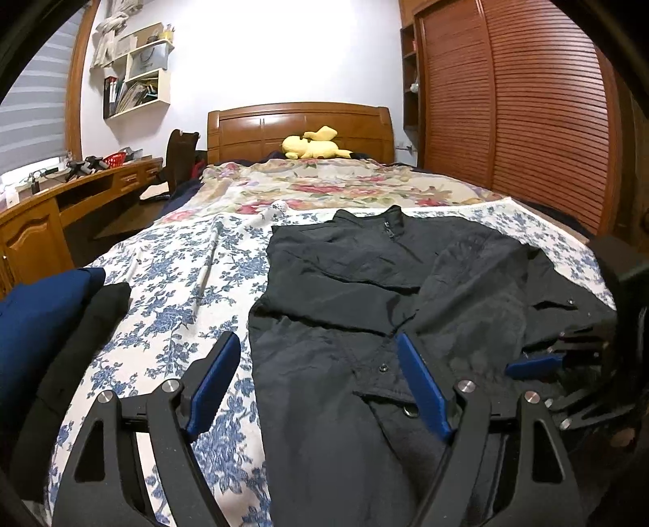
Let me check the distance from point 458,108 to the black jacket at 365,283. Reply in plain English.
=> Around 1401 millimetres, point to point.
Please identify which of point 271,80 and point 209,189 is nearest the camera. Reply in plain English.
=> The nearer one is point 209,189.
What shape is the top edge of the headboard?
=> The top edge of the headboard is a long, gently curved arch.
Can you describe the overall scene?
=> This is a bedroom seen from a camera mounted near a pair of black grippers with blue pads. A dark jacket is spread out on a bed with patterned covers, and folded dark fabric sits at the left. Behind it are a wooden desk, white wall shelves and a large louvred wooden wardrobe.
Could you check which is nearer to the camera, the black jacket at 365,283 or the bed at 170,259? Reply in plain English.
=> The nearer one is the black jacket.
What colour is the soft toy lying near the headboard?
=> The soft toy is yellow.
